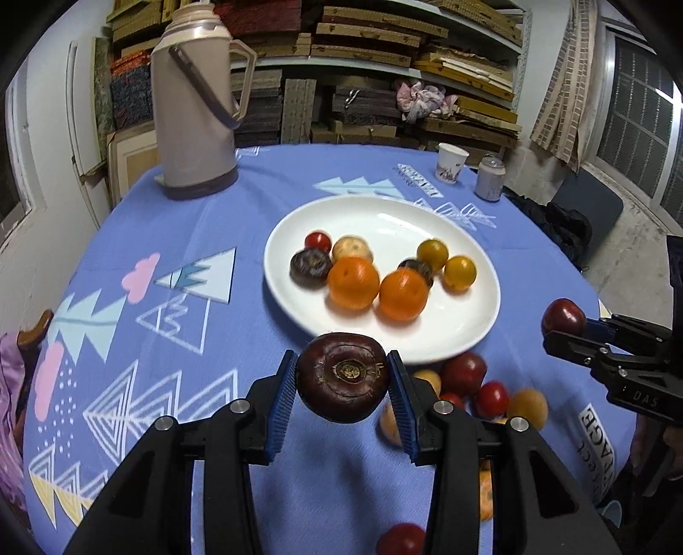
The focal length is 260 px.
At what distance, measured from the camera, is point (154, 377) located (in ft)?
0.597

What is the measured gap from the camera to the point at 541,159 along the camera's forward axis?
116.7 centimetres

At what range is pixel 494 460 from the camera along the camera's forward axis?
0.060 metres

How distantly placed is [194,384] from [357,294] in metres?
0.161

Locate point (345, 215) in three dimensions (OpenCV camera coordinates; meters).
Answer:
(0.005, -0.104, 0.351)

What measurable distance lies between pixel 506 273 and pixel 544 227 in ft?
3.243

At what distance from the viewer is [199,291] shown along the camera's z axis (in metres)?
0.258

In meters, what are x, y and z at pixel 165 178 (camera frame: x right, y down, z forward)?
(-0.335, -0.213, 0.381)

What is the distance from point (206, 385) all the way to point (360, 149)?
67.1 cm

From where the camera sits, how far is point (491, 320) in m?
0.219

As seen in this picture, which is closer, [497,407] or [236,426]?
[236,426]

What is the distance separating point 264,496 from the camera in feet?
0.442

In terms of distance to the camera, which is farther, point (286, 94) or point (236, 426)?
point (286, 94)

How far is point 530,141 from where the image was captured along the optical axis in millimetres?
1201

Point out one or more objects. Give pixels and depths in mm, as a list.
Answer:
- dark chestnut-like fruit (342, 376): 106 mm

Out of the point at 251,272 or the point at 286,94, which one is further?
the point at 286,94

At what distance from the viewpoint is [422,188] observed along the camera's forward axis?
50.1 centimetres

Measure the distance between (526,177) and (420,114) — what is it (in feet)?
2.846
